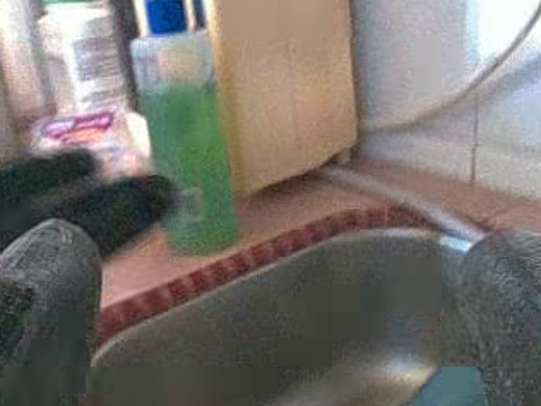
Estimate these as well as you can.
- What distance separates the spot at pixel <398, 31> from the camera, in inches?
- 25.1 in
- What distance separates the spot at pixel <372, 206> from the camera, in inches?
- 23.6 in
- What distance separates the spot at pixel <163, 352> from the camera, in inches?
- 19.5 in
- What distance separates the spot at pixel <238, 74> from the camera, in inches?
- 22.4 in
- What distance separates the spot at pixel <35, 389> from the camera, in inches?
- 2.7 in
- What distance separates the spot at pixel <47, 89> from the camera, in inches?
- 39.0 in
